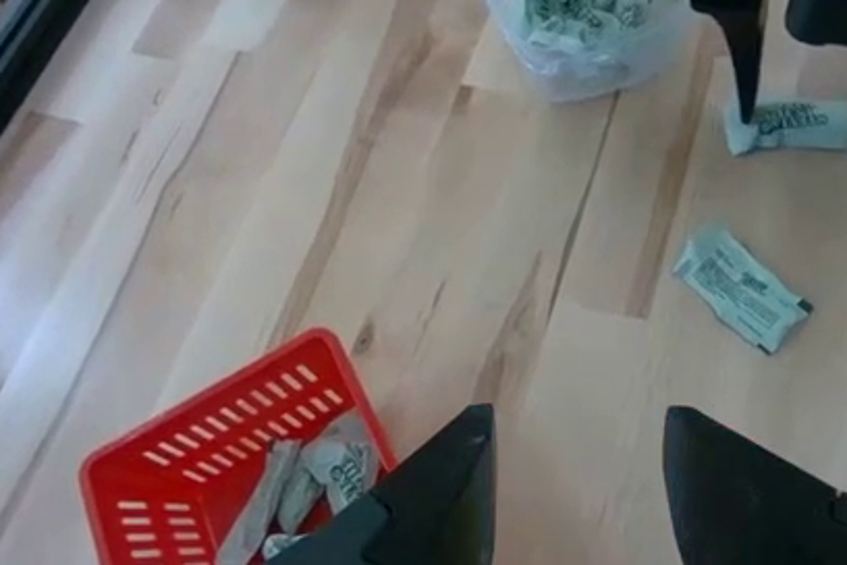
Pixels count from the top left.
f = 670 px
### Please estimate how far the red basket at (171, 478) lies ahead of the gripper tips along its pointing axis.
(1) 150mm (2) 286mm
(1)

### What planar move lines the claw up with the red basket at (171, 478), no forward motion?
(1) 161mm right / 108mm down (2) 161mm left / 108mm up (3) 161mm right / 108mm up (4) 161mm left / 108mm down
(4)

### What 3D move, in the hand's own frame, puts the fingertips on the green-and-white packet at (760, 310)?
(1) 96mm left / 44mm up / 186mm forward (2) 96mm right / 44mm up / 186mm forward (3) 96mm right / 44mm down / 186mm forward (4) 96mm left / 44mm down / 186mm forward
(3)

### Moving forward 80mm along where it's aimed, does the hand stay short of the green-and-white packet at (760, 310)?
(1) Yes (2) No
(1)

